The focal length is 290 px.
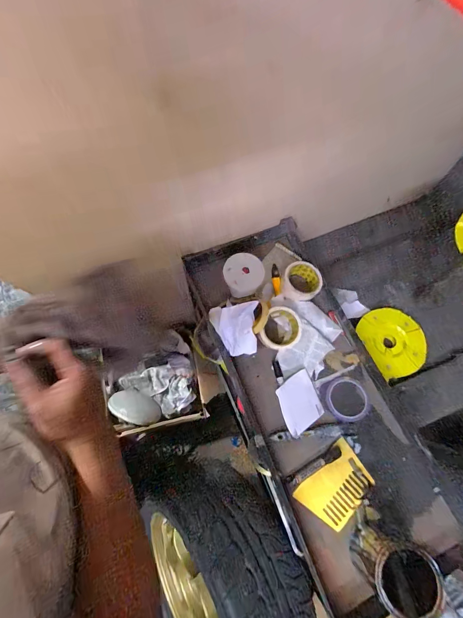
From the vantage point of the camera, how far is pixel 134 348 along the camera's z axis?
3.584 ft

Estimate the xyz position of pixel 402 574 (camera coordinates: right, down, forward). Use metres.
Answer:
(0.281, 0.435, 0.468)

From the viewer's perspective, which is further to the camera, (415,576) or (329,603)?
(329,603)

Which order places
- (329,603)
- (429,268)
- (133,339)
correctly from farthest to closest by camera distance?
(133,339) > (429,268) > (329,603)

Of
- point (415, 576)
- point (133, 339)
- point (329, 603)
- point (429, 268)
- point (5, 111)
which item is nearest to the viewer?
point (5, 111)

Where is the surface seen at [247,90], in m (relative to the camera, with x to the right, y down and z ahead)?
(0.027, -0.363, 0.475)

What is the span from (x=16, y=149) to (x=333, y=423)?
2.418 feet

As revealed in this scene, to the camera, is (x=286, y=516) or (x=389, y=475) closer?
(x=389, y=475)

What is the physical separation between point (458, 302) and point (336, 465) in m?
0.572

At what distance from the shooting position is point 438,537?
1.777 ft

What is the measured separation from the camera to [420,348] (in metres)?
0.753

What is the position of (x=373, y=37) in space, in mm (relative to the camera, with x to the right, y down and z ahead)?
(225, -430, 451)

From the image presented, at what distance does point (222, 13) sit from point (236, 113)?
145mm

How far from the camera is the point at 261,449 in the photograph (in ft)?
2.618

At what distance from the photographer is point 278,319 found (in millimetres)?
696

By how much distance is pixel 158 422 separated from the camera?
3.352 feet

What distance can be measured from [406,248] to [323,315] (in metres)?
0.390

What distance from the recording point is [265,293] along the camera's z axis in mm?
748

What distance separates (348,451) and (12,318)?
63.8 cm

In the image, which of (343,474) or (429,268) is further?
(429,268)

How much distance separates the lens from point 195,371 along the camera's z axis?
1.083m

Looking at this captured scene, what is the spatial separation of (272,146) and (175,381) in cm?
84.8

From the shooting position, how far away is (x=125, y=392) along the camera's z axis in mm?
1080
